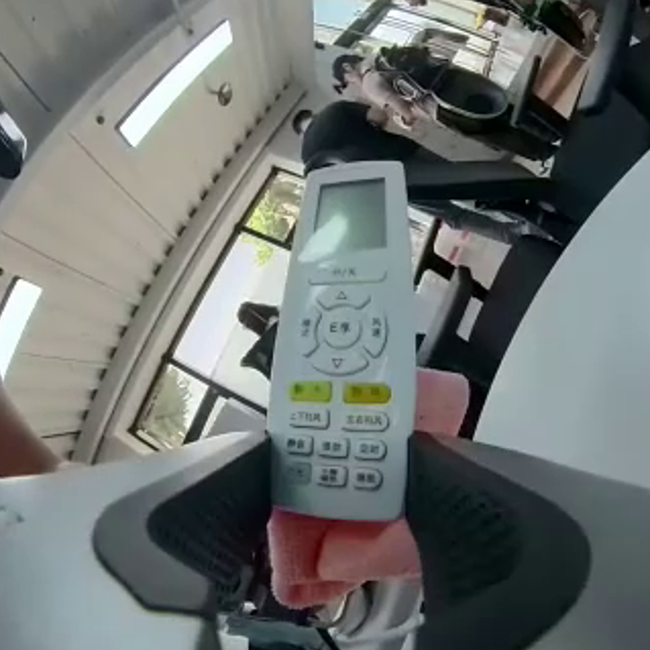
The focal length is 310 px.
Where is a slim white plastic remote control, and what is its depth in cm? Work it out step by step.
Position in the image: (343, 351)
Edges: (278, 340), (412, 340)
Apparent size = 412 - 278 = 134 px
True size: about 4.6 cm
Depth = focal length * true size / apparent size = 310 * 4.6 / 134 = 10.6 cm
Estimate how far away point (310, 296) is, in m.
0.11
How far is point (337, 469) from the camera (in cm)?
8.9
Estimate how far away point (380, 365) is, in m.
0.10
